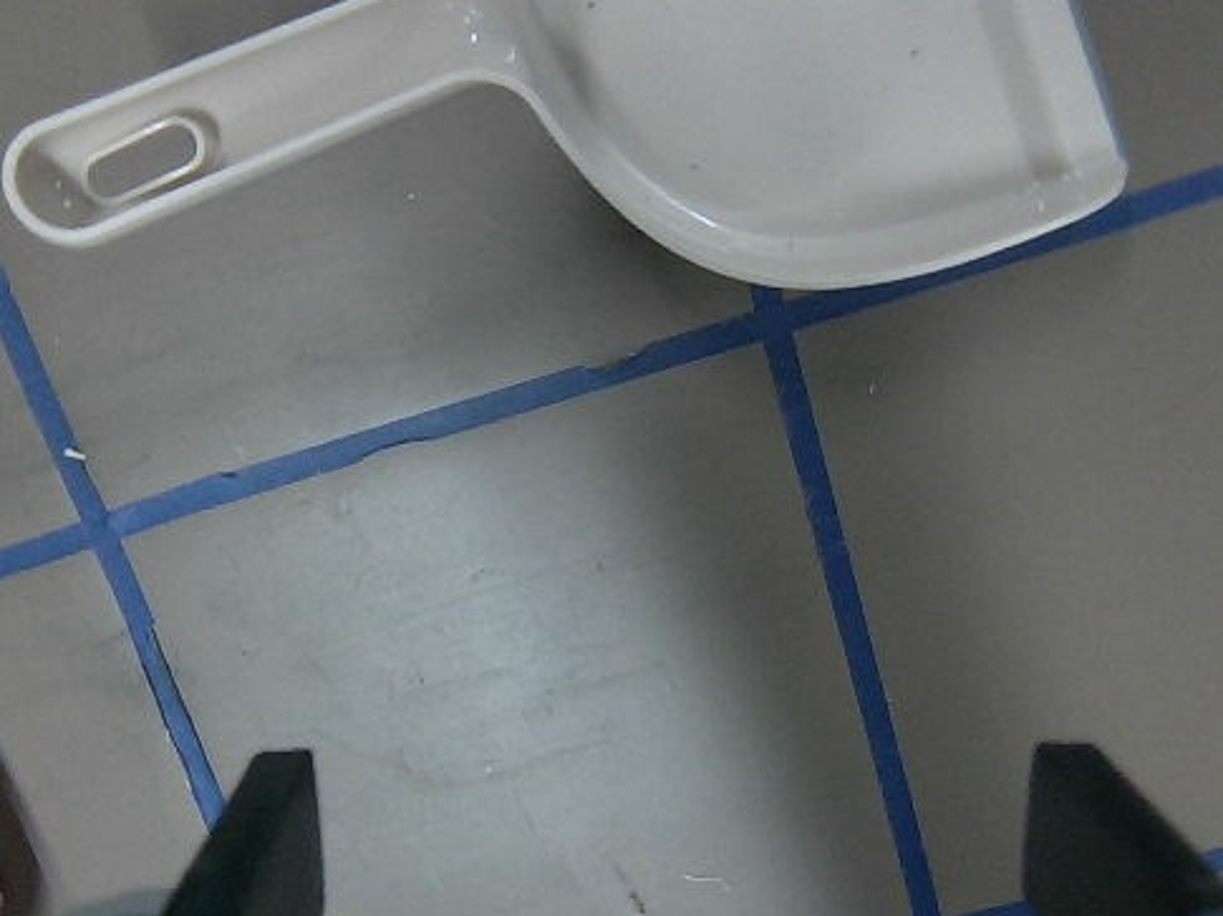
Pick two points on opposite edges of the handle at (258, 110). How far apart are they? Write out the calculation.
Actual span ≈ 3.6 cm
Edges: (227, 48), (285, 163)
Span in the image = sqrt((285 - 227)^2 + (163 - 48)^2) = 129 px
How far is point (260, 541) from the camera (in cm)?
40.6
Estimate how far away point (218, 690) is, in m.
0.420
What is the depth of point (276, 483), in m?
0.401
